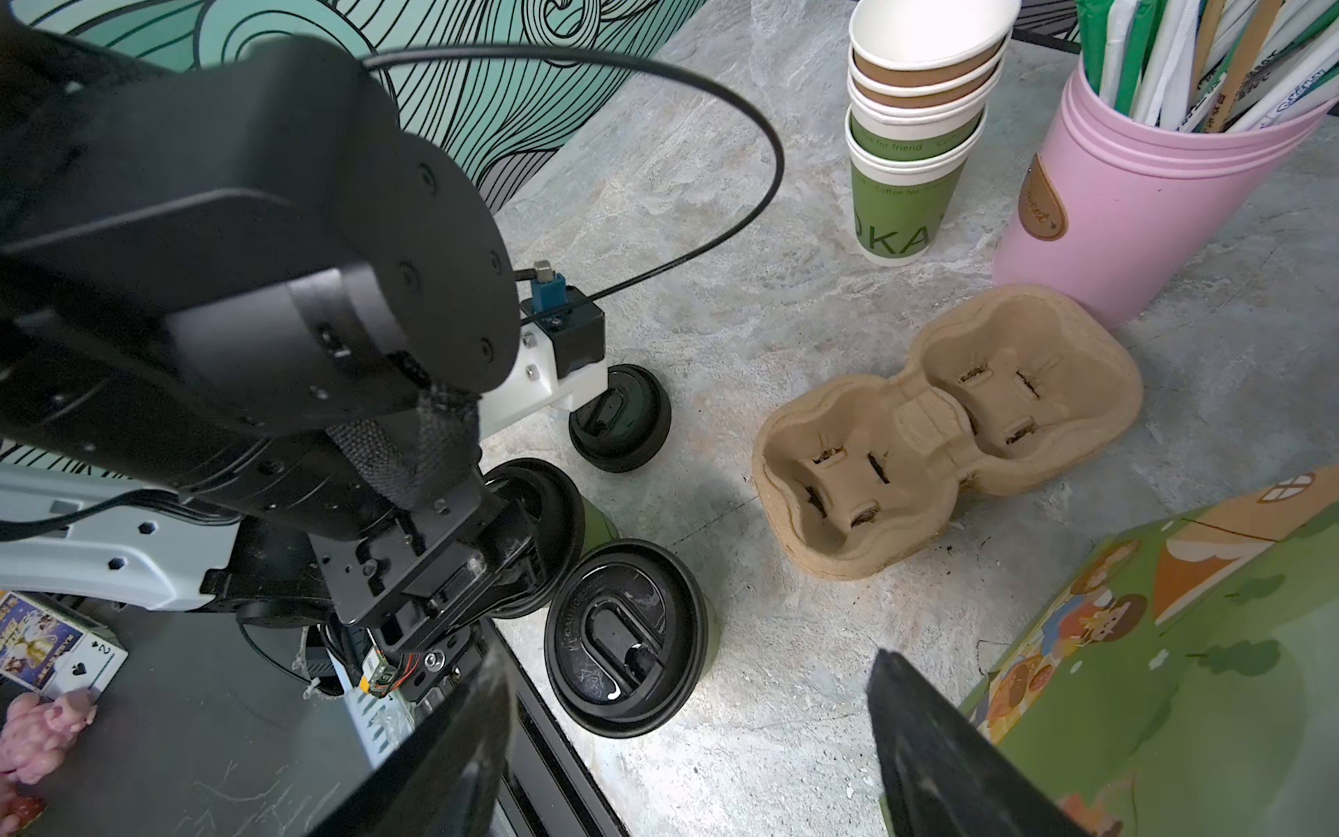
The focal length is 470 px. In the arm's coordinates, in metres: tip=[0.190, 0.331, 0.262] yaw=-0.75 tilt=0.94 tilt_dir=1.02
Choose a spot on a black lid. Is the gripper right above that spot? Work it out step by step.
Black lid: pixel (625, 632)
Going straight down, the gripper lands at: (783, 662)
Offset right in the image: about -0.065 m
Offset up in the image: about 0.014 m
Image right, in the arm's axes = (cos(yaw), sin(yaw)) = (cos(-0.75), sin(-0.75)) = (0.732, -0.682)
Image up, in the arm's axes = (-sin(yaw), cos(yaw)) = (0.682, 0.732)
Move = offset right * image right + offset up * image up = -0.065 * (0.732, -0.682) + 0.014 * (0.682, 0.732) = (-0.038, 0.055) m
New position = tip + move = (0.190, 0.331) + (-0.038, 0.055) = (0.152, 0.386) m
Length of the move = sqrt((-0.038)^2 + 0.055^2) = 0.067 m
Lined up (within 0.02 m)? 0.067 >= 0.02, so no
